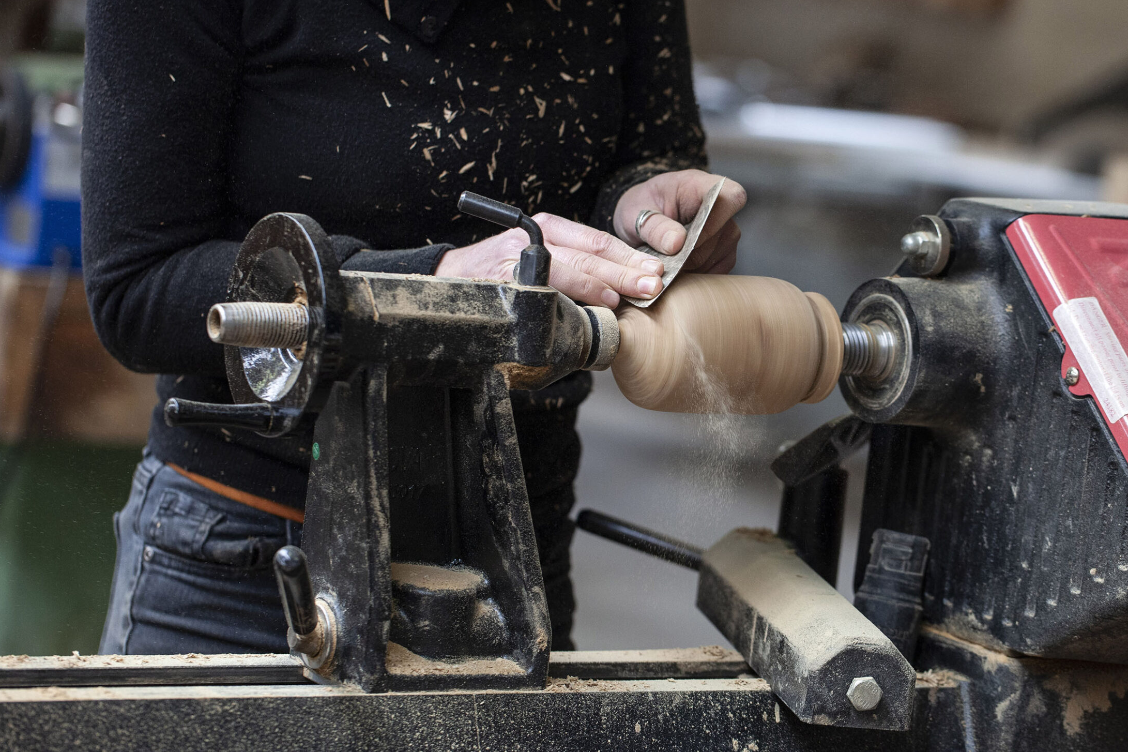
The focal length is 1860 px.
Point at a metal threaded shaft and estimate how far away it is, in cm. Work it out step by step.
Pixel: (259, 324)
Edges: (206, 324), (309, 324)
Span in the image = 309 − 206 = 103 px
Real span ≈ 6.0 cm
Distance = focal length × real span ÷ span in the image = 1860 × 6.0 ÷ 103 = 108.3 cm
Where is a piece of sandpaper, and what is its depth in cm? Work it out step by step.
Pixel: (687, 244)
Edges: (640, 306), (725, 178)
Span in the image = √((725 − 640)² + (306 − 178)²) = 154 px
Real span ≈ 10.4 cm
Distance = focal length × real span ÷ span in the image = 1860 × 10.4 ÷ 154 = 125.6 cm
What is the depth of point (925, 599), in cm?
129.0
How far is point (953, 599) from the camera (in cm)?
126.7
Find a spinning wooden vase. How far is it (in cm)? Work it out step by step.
Pixel: (729, 346)
Edges: (614, 357), (842, 341)
Span in the image = √((842 − 614)² + (357 − 341)²) = 229 px
Real span ≈ 15.2 cm
Distance = focal length × real span ÷ span in the image = 1860 × 15.2 ÷ 229 = 123.5 cm
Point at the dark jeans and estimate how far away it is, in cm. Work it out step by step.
Pixel: (235, 551)
Edges: (112, 591), (573, 499)
Span in the image = √((573 − 112)² + (591 − 499)²) = 470 px
Real span ≈ 34.1 cm
Distance = focal length × real span ÷ span in the image = 1860 × 34.1 ÷ 470 = 134.9 cm
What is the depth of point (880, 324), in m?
1.29
